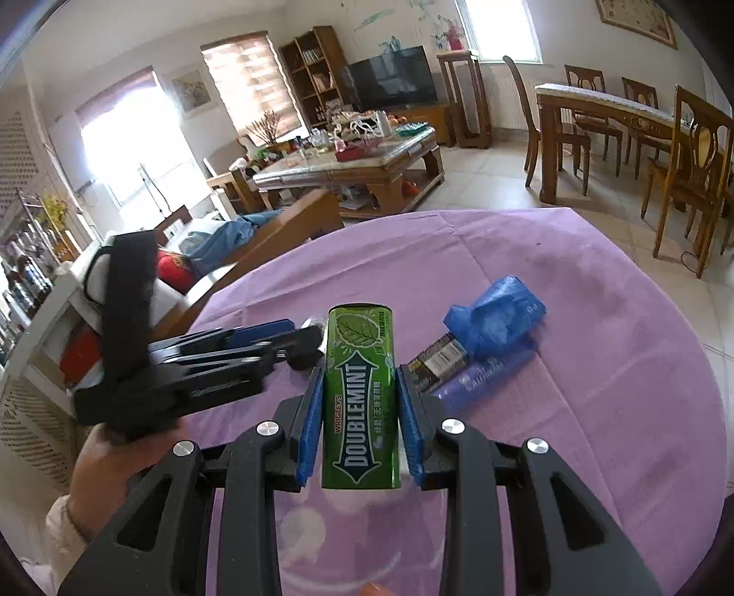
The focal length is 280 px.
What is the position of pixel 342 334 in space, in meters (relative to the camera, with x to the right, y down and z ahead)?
(-0.008, 0.012, 0.126)

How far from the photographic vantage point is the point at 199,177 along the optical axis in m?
2.756

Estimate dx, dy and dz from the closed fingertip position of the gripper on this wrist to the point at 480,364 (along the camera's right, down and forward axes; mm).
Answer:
(81, 3, 53)

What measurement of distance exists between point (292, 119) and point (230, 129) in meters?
0.993

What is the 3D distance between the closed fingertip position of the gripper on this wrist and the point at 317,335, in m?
0.091

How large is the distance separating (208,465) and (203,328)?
298mm

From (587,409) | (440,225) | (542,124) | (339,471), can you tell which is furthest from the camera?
(542,124)

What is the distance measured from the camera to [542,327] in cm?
18.5

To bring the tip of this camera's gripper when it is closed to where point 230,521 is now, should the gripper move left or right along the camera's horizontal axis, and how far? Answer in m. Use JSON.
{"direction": "left", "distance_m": 0.031}

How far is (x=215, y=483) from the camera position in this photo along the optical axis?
66 mm

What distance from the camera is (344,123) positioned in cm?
197.8

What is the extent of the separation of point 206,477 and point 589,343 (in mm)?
237

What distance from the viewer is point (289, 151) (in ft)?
8.918

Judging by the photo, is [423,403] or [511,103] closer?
[423,403]

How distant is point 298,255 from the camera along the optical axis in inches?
14.41

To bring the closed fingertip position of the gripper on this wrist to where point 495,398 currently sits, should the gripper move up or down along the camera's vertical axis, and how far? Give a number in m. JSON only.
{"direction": "down", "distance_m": 0.023}

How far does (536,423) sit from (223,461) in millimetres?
171

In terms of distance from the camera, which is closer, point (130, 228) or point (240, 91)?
point (130, 228)

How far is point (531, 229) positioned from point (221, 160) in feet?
11.901

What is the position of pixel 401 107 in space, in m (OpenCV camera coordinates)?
(0.479, -2.386, 2.741)

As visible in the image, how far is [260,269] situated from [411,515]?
0.343 meters

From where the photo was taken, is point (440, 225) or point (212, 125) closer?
point (440, 225)

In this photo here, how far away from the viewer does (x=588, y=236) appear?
225 mm

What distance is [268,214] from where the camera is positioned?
98.7 centimetres

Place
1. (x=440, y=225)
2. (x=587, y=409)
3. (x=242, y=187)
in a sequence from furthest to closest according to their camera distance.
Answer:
(x=242, y=187) → (x=440, y=225) → (x=587, y=409)

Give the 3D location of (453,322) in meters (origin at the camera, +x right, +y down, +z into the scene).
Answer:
(0.066, 0.011, 0.198)

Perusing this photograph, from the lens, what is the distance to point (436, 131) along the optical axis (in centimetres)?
258.0
